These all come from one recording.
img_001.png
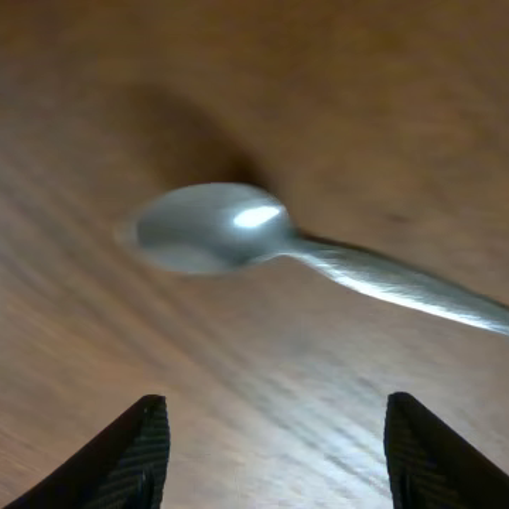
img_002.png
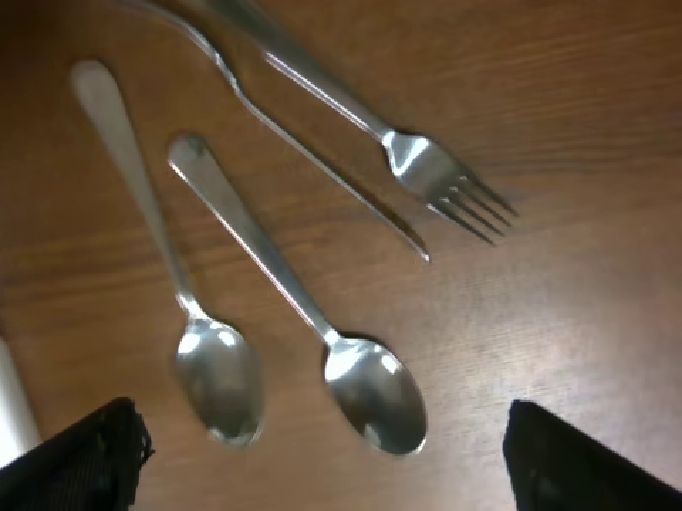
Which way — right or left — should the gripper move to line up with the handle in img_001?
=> Right
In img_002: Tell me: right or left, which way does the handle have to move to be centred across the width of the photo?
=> Right
